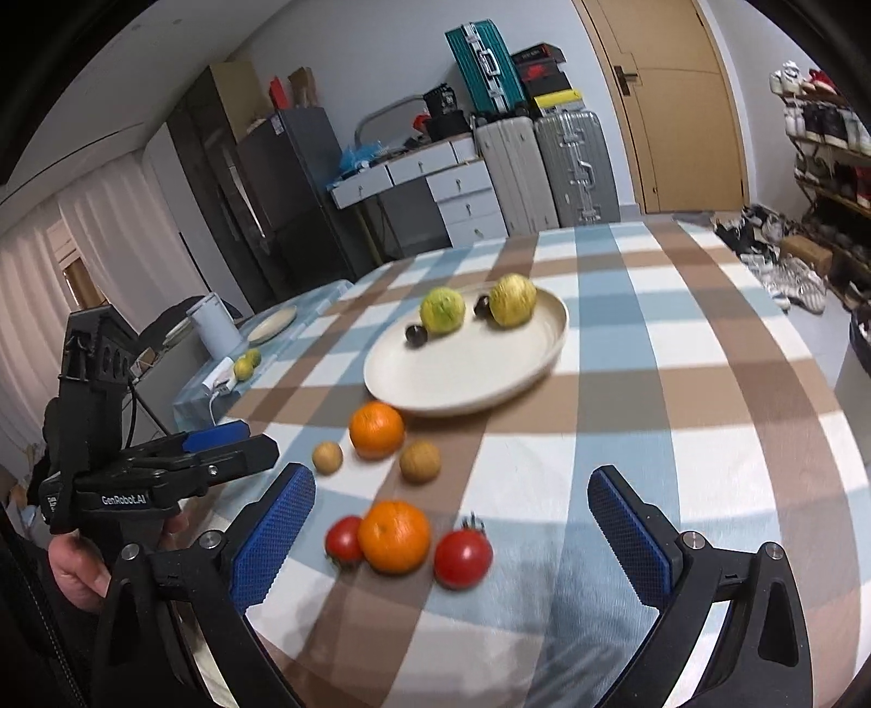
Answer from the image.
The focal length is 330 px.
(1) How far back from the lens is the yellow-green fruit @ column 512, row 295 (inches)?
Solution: 12 inches.
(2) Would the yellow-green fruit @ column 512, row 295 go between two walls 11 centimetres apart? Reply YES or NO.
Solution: YES.
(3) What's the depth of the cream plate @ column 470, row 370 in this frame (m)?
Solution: 0.30 metres.
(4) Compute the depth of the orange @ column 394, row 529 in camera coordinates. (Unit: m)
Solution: 0.16 metres.
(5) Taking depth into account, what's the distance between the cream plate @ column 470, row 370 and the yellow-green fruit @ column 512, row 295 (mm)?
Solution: 83 millimetres.
